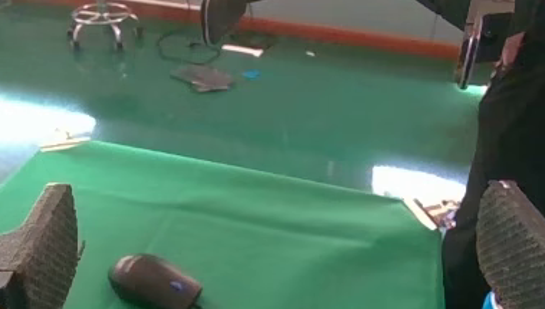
I want to know how far the black oval mouse @ (156, 283) is from the camera. Use inches. No need to be exact.

about 26 in

I want the depth gap: how far behind the spot at (278, 298) is the spot at (91, 114)? Use inches. No need to be exact.

about 77 in

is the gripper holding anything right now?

no, nothing between the jaws

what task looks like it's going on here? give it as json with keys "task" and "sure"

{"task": "possibly reaching for or moving a dark computer mouse on a green surface", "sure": false}

How long would a straight line from the black oval mouse @ (156, 283) to the spot at (319, 153) be? Use inches. No need to be exact.

about 73 in

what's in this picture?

a wrist camera view between two textured gripper jaws, looking over a clipped-down green cloth toward a shiny green floor with a wheeled stool base at the back and someone in dark clothes on the right.

